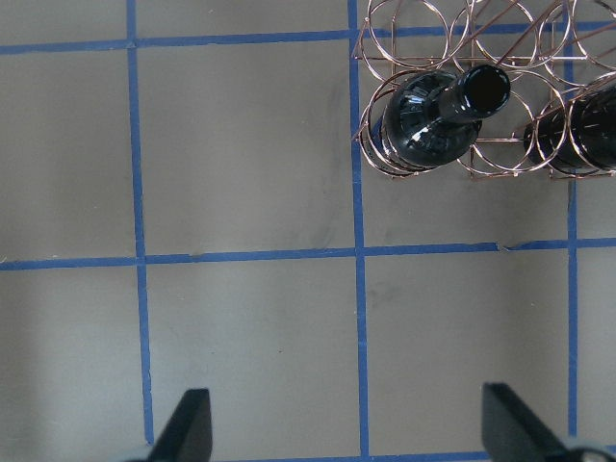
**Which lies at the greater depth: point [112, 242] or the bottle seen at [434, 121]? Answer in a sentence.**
Between the bottle seen at [434, 121] and point [112, 242], the one that lies farther from the camera is point [112, 242].

